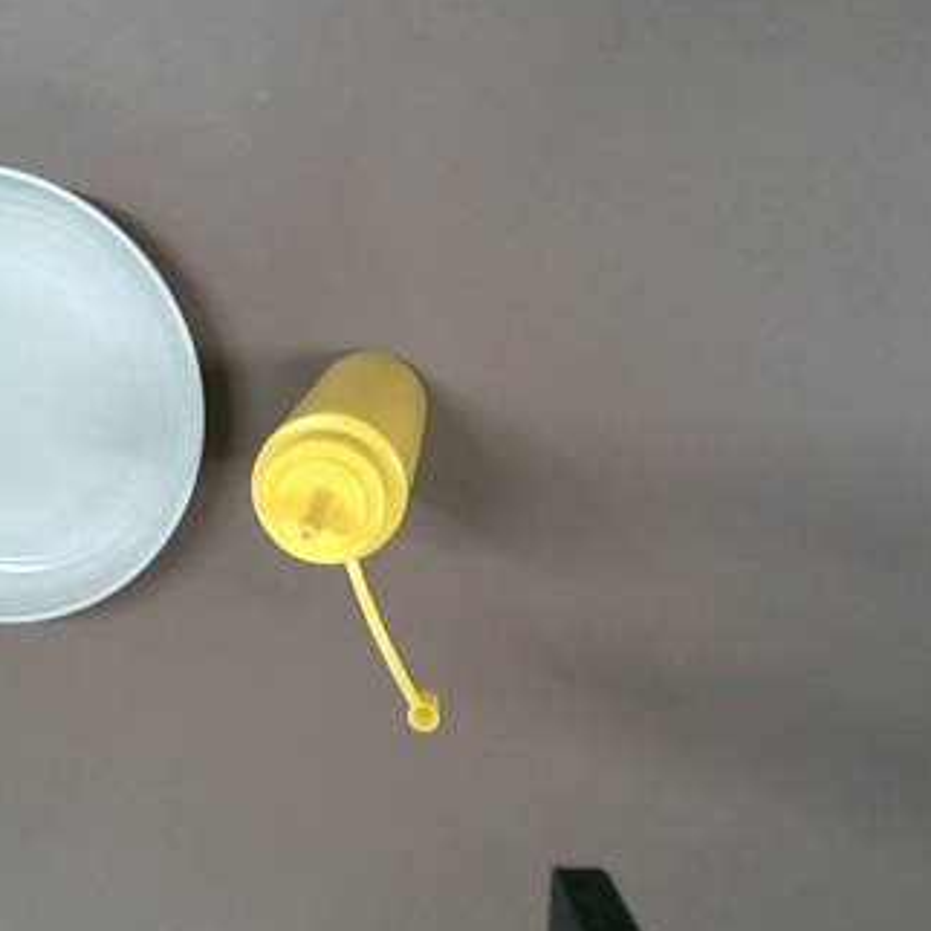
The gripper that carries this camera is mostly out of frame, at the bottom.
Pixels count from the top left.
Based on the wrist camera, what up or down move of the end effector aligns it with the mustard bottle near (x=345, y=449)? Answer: 50 millimetres up
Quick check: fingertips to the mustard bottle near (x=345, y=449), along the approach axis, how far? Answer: 173 millimetres
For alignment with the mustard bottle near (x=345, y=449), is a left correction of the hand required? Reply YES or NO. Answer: NO
